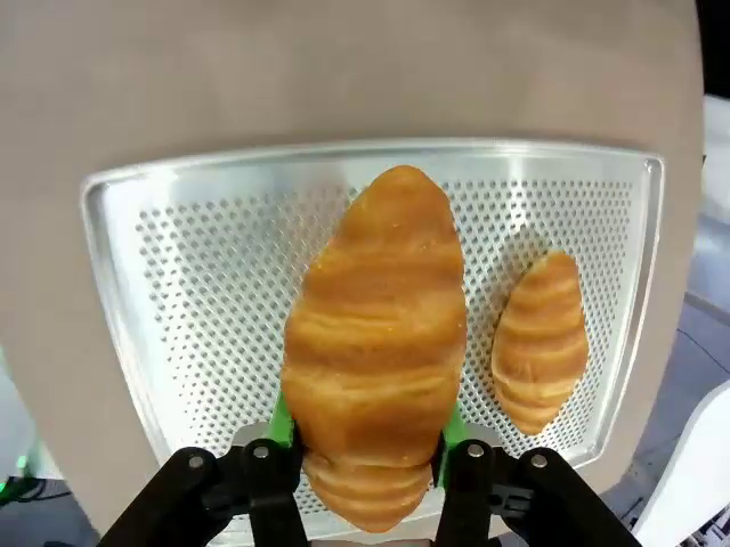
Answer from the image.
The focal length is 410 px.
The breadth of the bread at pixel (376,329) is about 5.0 cm.
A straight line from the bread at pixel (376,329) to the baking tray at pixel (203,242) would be 15.7 cm long.
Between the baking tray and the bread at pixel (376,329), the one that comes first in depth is the bread.
